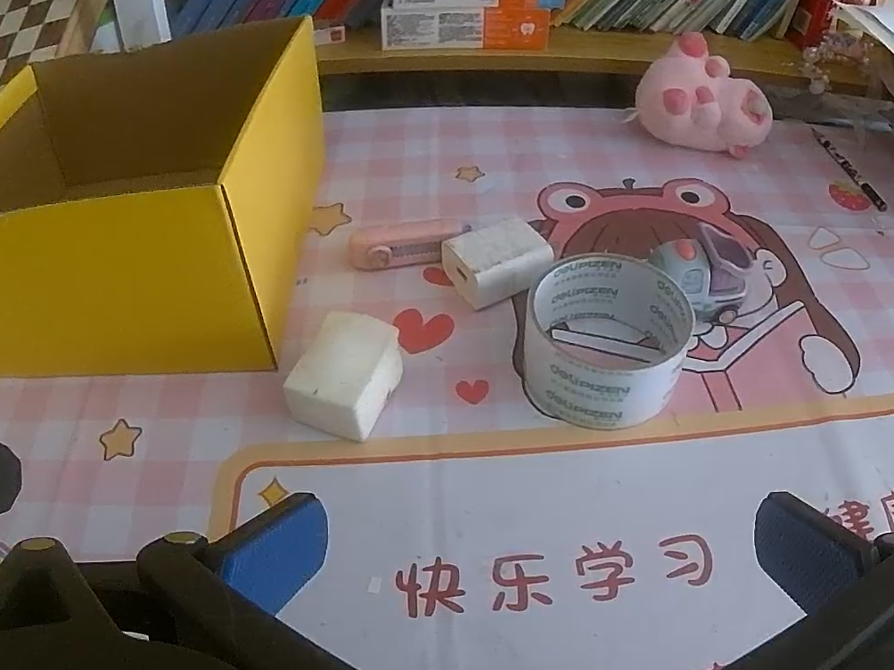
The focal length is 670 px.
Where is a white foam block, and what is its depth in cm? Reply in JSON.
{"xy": [344, 374], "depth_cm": 29.6}
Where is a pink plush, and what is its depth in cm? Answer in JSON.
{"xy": [704, 100], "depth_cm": 47.0}
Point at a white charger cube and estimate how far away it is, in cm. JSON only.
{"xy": [496, 259], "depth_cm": 36.5}
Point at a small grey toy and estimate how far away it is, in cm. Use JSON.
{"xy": [696, 274], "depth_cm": 35.6}
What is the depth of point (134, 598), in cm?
7.5
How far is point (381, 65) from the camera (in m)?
0.53
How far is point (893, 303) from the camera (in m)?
0.41
